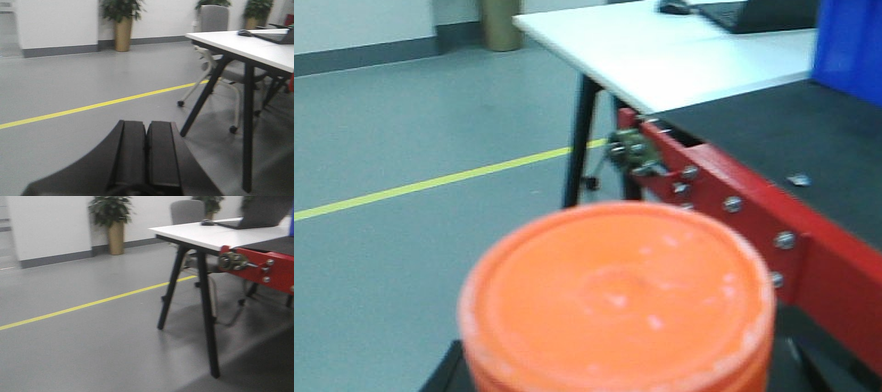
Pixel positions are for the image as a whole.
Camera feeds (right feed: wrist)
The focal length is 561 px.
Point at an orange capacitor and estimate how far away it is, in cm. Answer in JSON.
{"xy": [615, 333], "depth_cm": 7.9}
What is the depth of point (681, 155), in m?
0.767
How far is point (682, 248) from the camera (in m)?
0.093
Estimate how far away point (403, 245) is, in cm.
201.8
